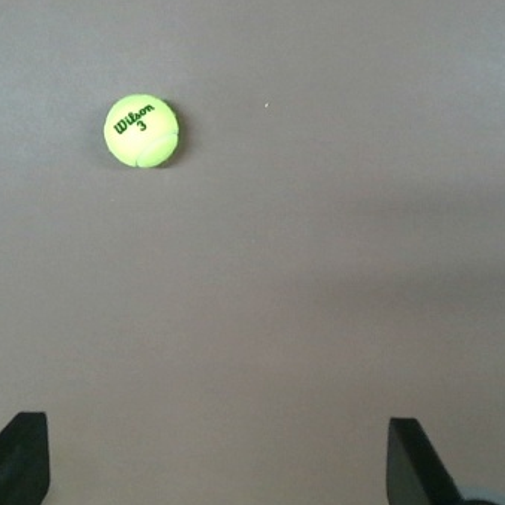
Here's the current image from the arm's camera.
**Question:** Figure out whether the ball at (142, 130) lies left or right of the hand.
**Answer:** left

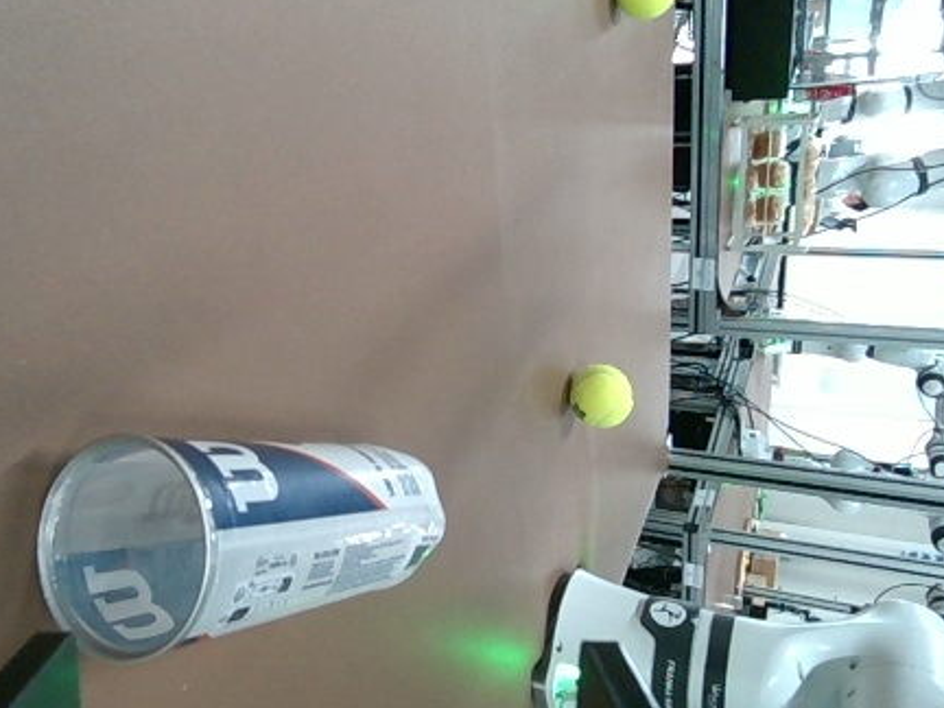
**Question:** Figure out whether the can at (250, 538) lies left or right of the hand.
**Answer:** left

